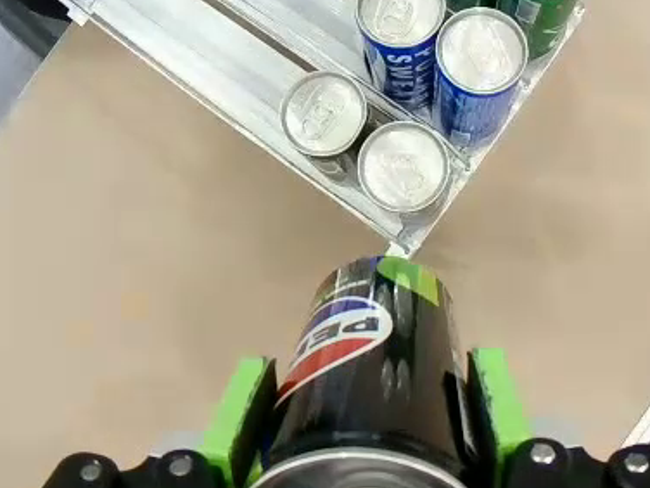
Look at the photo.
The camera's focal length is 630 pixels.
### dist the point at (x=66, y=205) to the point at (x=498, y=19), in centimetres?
Around 38.5 centimetres.

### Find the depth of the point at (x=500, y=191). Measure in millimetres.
Close to 454 millimetres.

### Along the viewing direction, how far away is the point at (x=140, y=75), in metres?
0.507 metres.

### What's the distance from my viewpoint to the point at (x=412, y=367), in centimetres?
The depth is 13.2 centimetres.

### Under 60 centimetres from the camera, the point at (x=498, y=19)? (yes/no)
Yes.

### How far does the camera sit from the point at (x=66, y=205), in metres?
0.511 metres.

